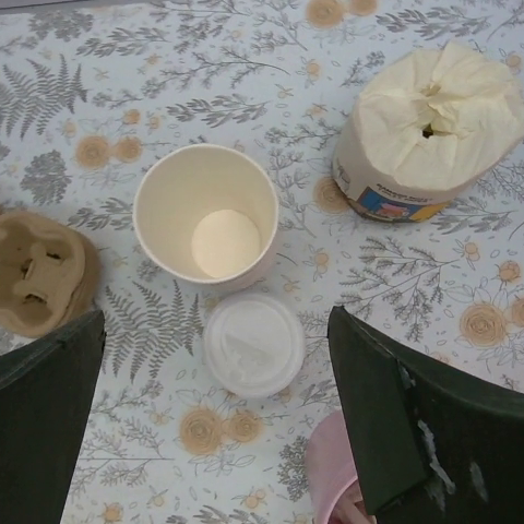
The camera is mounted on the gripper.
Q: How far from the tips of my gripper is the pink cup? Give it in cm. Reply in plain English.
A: Approximately 19.1 cm.
